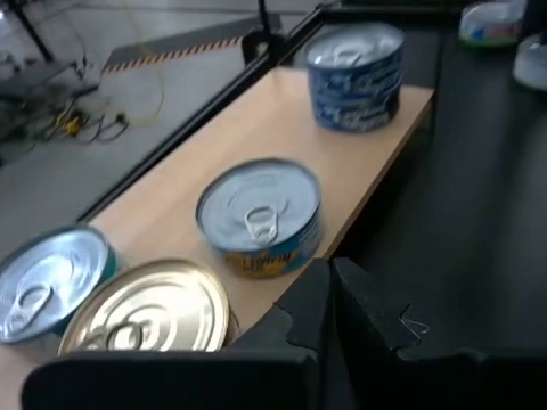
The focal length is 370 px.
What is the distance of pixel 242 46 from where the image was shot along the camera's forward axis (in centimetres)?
59.9

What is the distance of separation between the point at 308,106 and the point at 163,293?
0.240 metres

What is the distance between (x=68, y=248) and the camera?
0.852ft

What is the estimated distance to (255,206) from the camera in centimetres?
24.9

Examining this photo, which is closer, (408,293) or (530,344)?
(530,344)

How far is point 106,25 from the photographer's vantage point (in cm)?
382.7

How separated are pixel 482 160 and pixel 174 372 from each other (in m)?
0.372

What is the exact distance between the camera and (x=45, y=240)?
0.898ft

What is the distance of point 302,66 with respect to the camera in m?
0.540

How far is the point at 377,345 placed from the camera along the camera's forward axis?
0.063 metres

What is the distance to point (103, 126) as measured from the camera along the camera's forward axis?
235.2cm

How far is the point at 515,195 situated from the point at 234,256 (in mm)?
244

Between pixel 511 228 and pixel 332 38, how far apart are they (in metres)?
0.224

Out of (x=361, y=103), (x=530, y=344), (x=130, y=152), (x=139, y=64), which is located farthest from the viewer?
(x=139, y=64)

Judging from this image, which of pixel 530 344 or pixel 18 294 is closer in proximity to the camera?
pixel 530 344

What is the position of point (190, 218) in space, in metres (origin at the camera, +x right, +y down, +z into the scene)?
(-0.065, 0.010, 0.300)

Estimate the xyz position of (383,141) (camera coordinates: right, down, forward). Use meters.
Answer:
(0.096, -0.055, 0.315)

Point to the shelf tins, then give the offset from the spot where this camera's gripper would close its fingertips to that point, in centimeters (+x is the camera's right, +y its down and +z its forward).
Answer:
[260, 216], offset (-2.5, -1.2, 13.3)
